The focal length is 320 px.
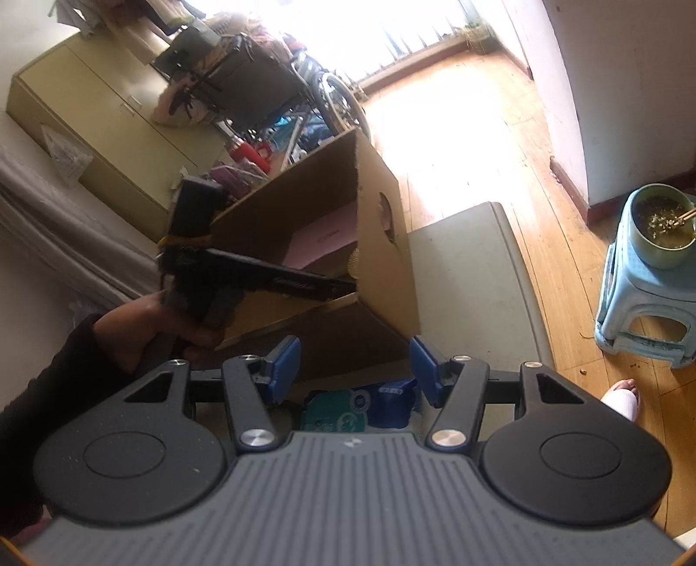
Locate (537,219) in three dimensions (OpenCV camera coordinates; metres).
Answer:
(0.615, -0.191, 0.977)

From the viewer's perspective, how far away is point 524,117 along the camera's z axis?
130.4 centimetres

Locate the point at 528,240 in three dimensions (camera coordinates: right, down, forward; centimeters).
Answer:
(56.2, -11.3, 95.8)

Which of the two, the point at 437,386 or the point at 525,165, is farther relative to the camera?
the point at 525,165

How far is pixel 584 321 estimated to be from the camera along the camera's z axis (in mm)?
710

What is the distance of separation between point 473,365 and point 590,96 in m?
0.771

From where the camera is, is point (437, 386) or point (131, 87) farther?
point (131, 87)

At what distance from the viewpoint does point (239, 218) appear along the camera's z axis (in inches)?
21.26

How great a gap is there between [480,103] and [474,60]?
2.259 feet

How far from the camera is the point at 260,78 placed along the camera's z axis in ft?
3.905

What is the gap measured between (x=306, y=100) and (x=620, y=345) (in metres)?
1.517

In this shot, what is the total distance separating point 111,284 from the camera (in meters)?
1.083

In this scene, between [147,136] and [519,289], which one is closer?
[519,289]

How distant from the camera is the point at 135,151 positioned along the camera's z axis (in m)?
1.196

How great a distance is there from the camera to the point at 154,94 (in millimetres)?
1284

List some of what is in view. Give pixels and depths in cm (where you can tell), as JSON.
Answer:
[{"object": "light blue stool", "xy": [639, 314]}, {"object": "yellow cabinet", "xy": [99, 109], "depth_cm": 102.0}, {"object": "box", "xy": [382, 243]}, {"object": "wheelchair", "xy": [270, 87], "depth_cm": 124.5}, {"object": "white table", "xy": [470, 278], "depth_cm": 33.1}, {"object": "teal packet", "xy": [335, 409]}]

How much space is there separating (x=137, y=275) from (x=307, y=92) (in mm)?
1108

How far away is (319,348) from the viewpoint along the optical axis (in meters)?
0.300
